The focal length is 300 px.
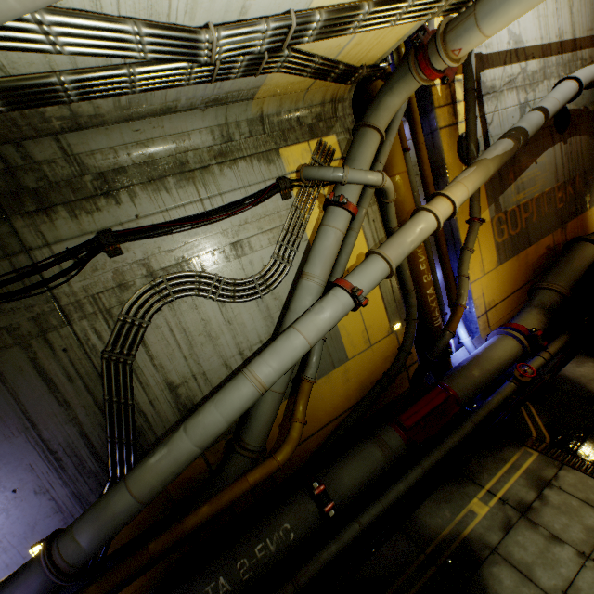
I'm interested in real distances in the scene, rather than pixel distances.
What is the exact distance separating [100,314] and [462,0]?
6.42 m

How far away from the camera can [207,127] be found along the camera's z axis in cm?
476

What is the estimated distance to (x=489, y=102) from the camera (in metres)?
7.84

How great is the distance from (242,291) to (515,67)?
980 cm

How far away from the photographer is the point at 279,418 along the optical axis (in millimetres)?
5914

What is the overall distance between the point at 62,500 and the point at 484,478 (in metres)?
6.81

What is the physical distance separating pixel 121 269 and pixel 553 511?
24.3 ft

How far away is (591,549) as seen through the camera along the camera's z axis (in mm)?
3881

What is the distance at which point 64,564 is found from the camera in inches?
136

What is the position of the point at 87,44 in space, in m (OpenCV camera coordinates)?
(-1.64, -1.98, 2.33)

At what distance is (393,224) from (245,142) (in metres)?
3.44

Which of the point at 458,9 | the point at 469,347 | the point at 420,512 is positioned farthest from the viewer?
the point at 469,347

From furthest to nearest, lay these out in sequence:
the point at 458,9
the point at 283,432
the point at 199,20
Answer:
the point at 283,432 > the point at 458,9 > the point at 199,20

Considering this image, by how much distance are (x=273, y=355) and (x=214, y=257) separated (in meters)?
1.97

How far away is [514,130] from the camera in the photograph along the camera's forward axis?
664 cm

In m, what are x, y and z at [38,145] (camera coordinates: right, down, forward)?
(-3.26, -1.91, 3.74)

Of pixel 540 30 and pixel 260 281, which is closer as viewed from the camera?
pixel 260 281

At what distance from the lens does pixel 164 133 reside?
4.48m

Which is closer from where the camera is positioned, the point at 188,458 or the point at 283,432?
the point at 188,458

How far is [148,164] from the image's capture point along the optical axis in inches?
179

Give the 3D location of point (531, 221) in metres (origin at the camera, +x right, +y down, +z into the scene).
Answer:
(7.23, -2.33, 9.16)

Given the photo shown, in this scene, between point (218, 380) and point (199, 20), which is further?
point (218, 380)

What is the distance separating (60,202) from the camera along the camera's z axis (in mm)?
4113
